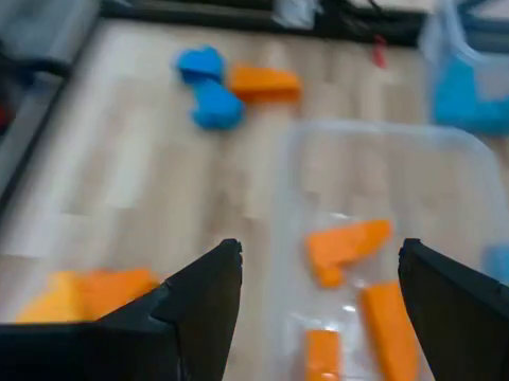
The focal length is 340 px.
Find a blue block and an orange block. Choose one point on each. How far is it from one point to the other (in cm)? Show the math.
Blue block: at (198, 62), depth ≈ 48.1 cm
Orange block: at (321, 339), depth ≈ 34.3 cm
Difference in the image plane ≈ 36.7 cm
Depth difference = 48.1 − 34.3 = 13.8 cm
Total distance = √(difference in the image plane² + depth difference²) = √(36.7² + 13.8²) = 39.2 cm
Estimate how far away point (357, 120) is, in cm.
49.0
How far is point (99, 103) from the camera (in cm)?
47.8
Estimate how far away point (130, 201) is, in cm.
41.5
